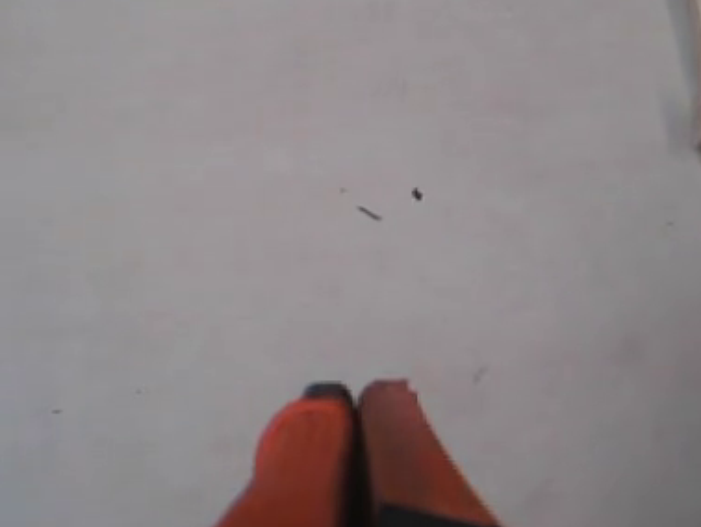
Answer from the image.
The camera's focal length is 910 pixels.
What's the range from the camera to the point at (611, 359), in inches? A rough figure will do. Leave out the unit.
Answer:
12
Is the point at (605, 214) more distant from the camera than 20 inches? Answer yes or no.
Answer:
no
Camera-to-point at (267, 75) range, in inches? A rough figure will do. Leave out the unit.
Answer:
12
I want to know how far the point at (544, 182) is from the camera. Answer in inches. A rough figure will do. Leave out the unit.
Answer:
12
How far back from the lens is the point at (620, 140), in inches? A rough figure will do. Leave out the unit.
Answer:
13
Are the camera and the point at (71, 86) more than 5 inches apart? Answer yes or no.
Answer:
yes
